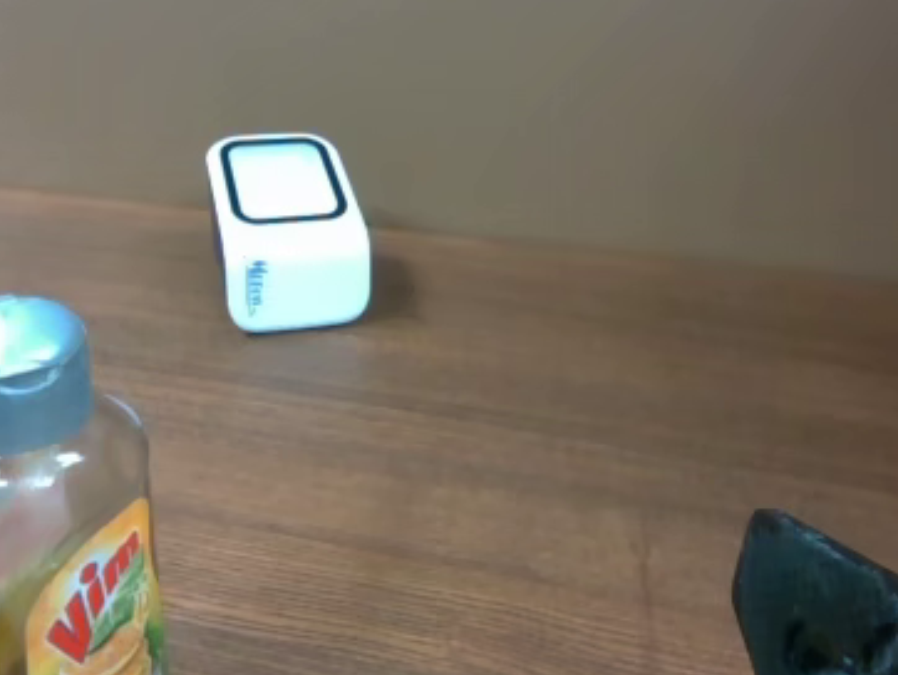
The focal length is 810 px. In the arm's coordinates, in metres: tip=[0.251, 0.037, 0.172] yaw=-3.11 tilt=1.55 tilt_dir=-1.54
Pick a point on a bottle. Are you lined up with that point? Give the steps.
Bottle: at (40, 470)
Going straight down, the gripper lands: below the image
Error right in the image ≈ -0.070 m
Error up in the image ≈ 0.075 m
Image right, in the arm's axes = (cos(yaw), sin(yaw)) = (cos(-3.11), sin(-3.11)) = (-1.000, -0.032)
Image up, in the arm's axes = (-sin(yaw), cos(yaw)) = (0.032, -1.000)
Move = error right × image right + error up × image up = -0.070 × (-1.000, -0.032) + 0.075 × (0.032, -1.000) = (0.072, -0.073) m
Goal = tip + move = (0.251, 0.037) + (0.072, -0.073) = (0.323, -0.036) m
Length of the move = √(0.072² + (-0.073)²) = 0.103 m
Lined up (within 0.02 m)? 0.103 ≥ 0.02, so no
